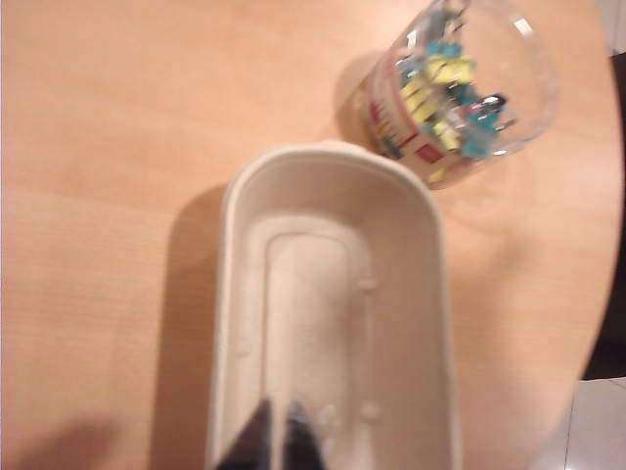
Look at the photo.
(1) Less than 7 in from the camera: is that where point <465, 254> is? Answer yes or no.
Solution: No.
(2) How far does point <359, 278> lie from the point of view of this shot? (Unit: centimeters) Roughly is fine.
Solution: 26 cm.
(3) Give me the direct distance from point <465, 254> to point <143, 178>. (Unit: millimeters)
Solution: 202 mm.
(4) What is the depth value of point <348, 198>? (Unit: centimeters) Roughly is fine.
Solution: 24 cm.
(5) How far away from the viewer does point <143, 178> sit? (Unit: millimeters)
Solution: 224 mm.
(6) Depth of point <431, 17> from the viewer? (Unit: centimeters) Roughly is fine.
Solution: 24 cm.
